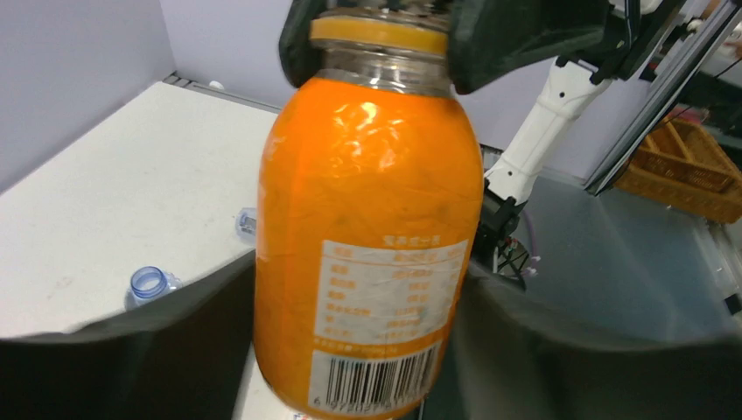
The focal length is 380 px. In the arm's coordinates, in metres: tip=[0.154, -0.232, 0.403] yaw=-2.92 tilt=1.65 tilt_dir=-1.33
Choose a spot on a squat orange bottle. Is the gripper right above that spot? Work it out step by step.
Squat orange bottle: at (369, 192)
Spot straight below the gripper: (355, 257)
Offset right in the image ~ -0.004 m
Offset up in the image ~ -0.032 m (measured in the arm's xy plane; from this camera angle, the point appears above the landing spot)
Image right, in the arm's axes = (cos(yaw), sin(yaw)) = (cos(-2.92), sin(-2.92)) = (-0.976, -0.220)
Image up, in the arm's axes = (-sin(yaw), cos(yaw)) = (0.220, -0.976)
Move = offset right * image right + offset up * image up = -0.004 * (-0.976, -0.220) + (-0.032) * (0.220, -0.976) = (-0.003, 0.032) m
New position = tip + move = (0.154, -0.232) + (-0.003, 0.032) = (0.151, -0.200) m
Distance to move = sqrt((-0.003)**2 + 0.032**2) = 0.032 m
Lined up (within 0.02 m)? 0.032 >= 0.02, so no
